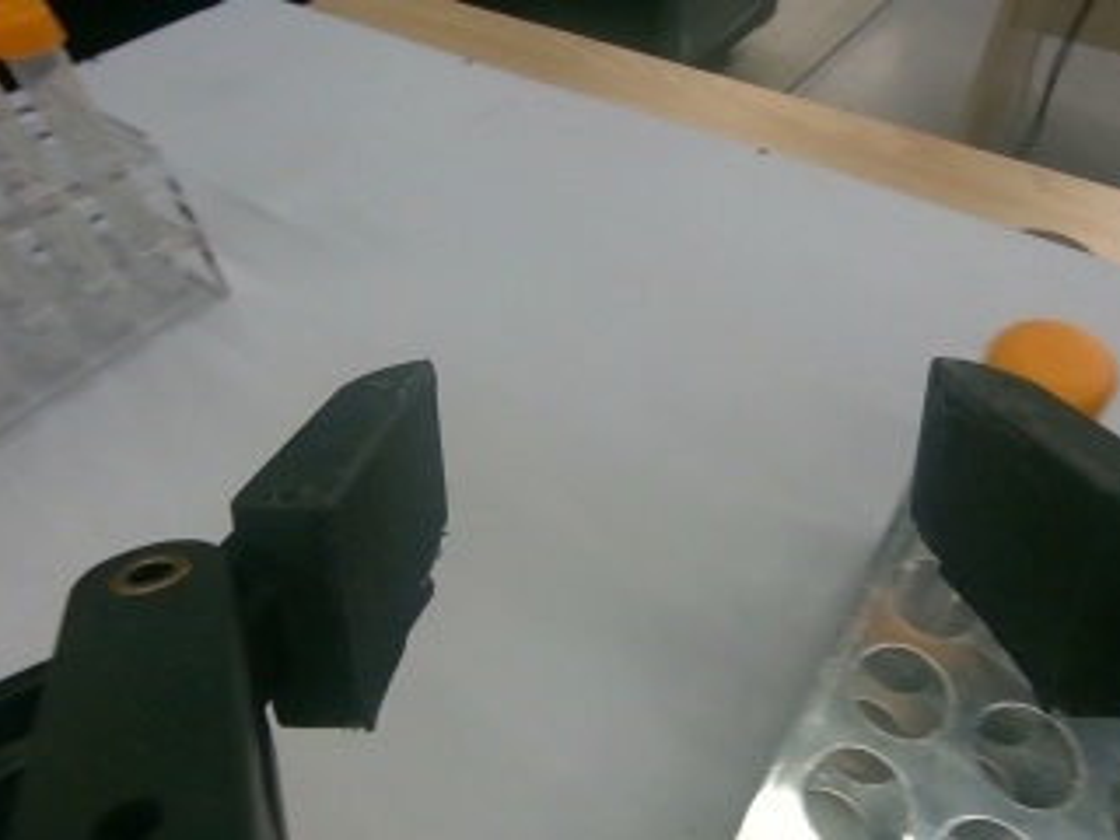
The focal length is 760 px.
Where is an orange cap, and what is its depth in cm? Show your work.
Pixel: (1055, 362)
Opposite edges: (1004, 329), (1116, 388)
Apparent span = sqrt((1116 - 1004)**2 + (388 - 329)**2) = 127 px
True span ~ 1.8 cm
Distance from the camera = focal length * true span / apparent span = 760 * 1.8 / 127 = 10.8 cm
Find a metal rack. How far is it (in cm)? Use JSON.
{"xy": [953, 736], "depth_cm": 13.9}
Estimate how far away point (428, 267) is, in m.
0.338
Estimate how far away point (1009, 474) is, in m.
0.085
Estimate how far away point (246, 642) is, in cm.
6.5
